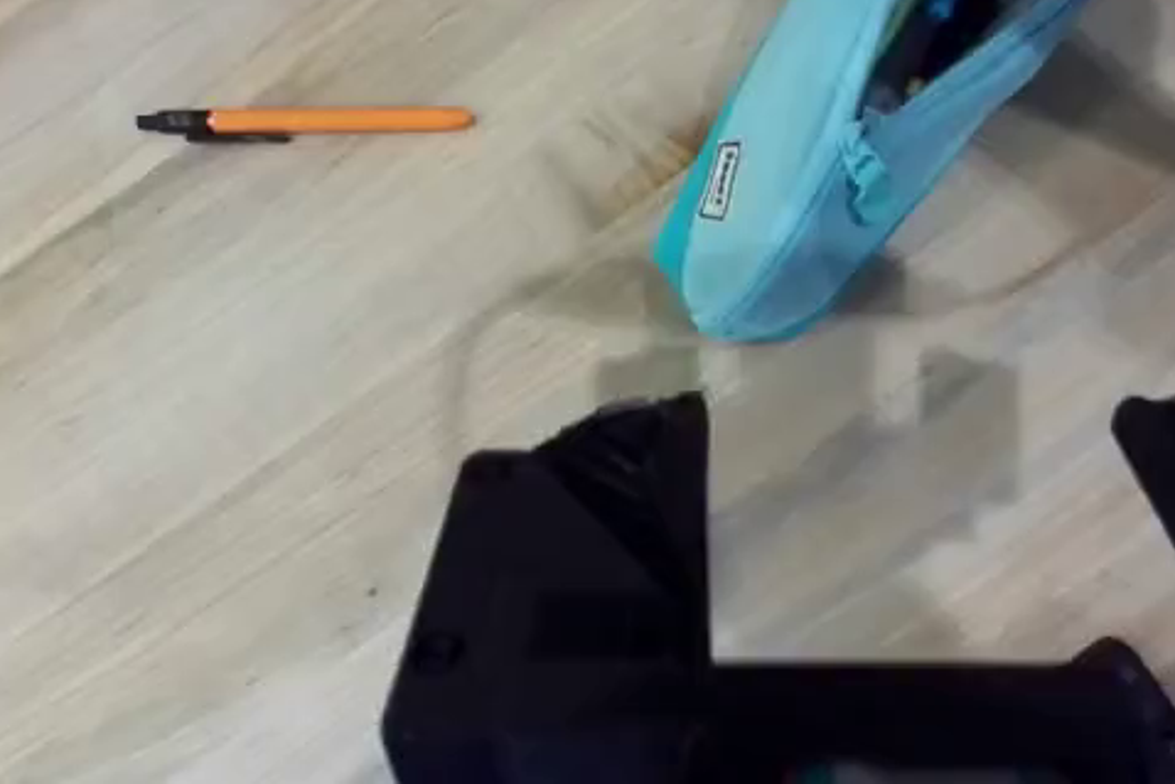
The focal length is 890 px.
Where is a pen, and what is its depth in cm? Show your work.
Position in the image: (212, 124)
Edges: (138, 125), (468, 125)
Size in pixels = 468 − 138 = 330 px
Real size ≈ 14.4 cm
Distance from the camera = focal length × real size ÷ size in pixels = 890 × 14.4 ÷ 330 = 38.8 cm
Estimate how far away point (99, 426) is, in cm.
40.1
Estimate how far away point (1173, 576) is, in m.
0.415
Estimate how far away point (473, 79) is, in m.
0.404
